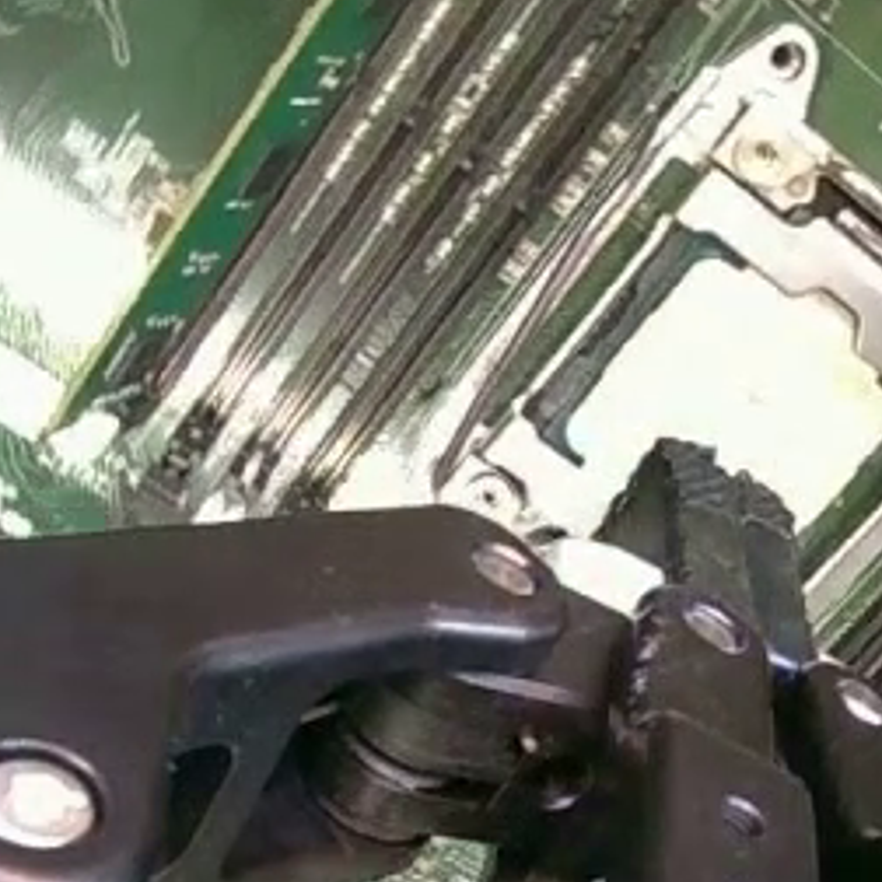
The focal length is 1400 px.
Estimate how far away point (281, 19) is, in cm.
20.1
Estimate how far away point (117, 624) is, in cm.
8.3
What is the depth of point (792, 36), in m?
0.203
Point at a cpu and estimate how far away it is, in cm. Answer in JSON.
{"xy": [747, 379], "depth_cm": 22.0}
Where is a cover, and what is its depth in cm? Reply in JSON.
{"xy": [873, 257], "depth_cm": 21.4}
